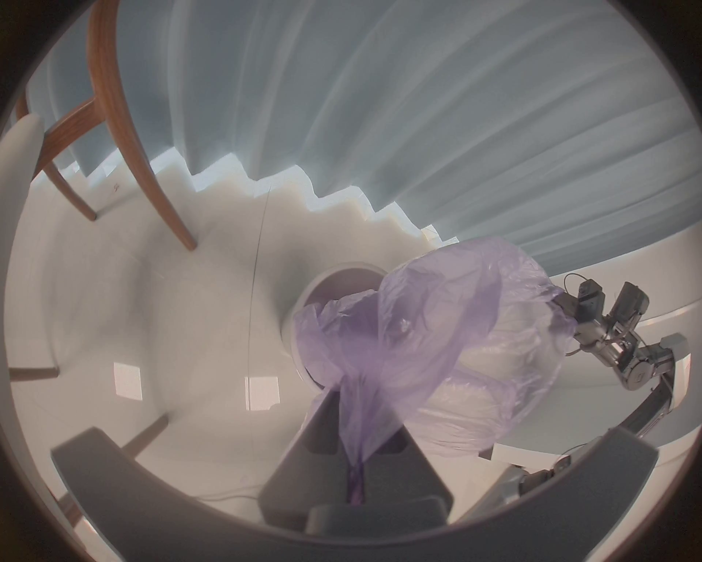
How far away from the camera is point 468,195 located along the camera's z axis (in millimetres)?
529

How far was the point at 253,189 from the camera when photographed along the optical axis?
1.583 ft

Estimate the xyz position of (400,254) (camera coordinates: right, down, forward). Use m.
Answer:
(0.193, -0.106, 0.712)

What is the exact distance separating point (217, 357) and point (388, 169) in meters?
0.679

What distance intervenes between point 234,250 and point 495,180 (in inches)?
30.06

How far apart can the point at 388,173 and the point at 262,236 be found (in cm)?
41.3

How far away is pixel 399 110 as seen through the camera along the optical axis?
0.275 metres

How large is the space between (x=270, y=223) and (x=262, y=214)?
3.3 cm

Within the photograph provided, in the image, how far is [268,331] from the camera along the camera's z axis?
0.432m

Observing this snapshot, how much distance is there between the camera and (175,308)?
0.333 m

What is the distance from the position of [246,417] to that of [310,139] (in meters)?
0.715

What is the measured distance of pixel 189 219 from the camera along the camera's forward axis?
1.244 feet

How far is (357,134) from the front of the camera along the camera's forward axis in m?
0.337

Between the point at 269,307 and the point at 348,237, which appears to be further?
the point at 348,237

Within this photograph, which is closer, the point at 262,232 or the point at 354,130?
the point at 354,130

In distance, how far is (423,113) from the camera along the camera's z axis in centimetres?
34.3

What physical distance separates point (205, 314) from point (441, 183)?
77.9 centimetres

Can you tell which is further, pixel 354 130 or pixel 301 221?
pixel 301 221

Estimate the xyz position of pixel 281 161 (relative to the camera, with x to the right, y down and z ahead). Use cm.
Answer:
(-18.7, -33.0, 44.7)

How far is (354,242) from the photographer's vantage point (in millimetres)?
617

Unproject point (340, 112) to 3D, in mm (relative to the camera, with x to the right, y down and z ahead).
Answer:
(-23, -383, 338)
